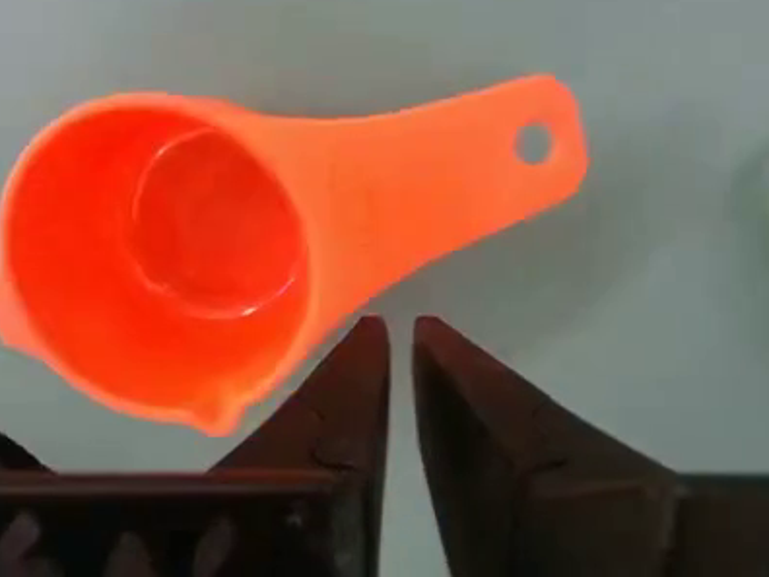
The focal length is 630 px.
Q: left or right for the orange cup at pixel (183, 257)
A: Left
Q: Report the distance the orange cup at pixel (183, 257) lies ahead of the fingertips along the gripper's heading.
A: Approximately 7.2 cm
